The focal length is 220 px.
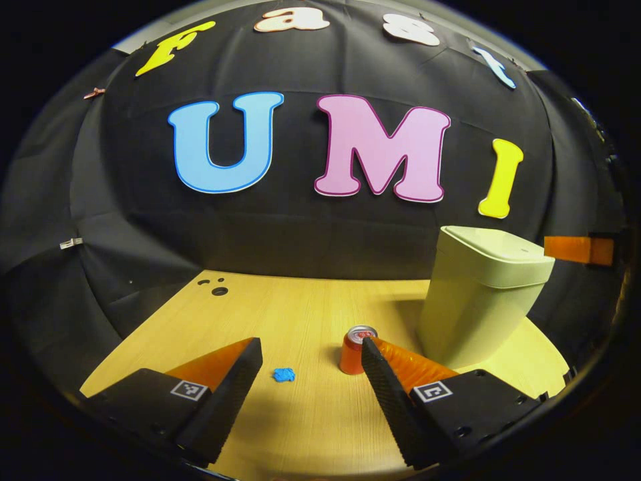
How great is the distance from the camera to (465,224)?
0.54 m

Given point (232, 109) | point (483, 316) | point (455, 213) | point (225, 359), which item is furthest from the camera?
point (455, 213)

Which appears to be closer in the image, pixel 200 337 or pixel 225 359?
pixel 225 359

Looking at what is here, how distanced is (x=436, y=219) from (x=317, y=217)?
1.121ft

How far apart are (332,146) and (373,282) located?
0.48 metres

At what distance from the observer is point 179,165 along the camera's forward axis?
0.48 m

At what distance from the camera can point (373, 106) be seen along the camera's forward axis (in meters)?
0.43

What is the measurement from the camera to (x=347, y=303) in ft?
1.85

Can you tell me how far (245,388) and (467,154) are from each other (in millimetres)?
689

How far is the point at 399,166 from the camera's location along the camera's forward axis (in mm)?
498

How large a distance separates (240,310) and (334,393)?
340mm

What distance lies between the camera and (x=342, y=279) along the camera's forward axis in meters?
0.67

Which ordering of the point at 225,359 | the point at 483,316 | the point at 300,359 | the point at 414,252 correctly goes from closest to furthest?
the point at 225,359
the point at 483,316
the point at 300,359
the point at 414,252

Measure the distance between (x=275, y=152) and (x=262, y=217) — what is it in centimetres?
20.1

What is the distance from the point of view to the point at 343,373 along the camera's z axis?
1.106 feet

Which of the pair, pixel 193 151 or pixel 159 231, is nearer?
pixel 193 151

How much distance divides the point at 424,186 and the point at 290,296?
50.9 cm

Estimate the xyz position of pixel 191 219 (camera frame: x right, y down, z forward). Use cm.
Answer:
(-38.8, -7.5, 55.8)

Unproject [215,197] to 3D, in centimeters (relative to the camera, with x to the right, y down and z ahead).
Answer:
(-29.0, -13.8, 53.2)

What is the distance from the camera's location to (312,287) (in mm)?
636

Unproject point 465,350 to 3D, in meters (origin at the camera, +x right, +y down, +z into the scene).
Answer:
(0.262, 0.218, 0.267)

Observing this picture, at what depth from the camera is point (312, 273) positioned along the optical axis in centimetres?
65.2

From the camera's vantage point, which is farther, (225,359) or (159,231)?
(159,231)
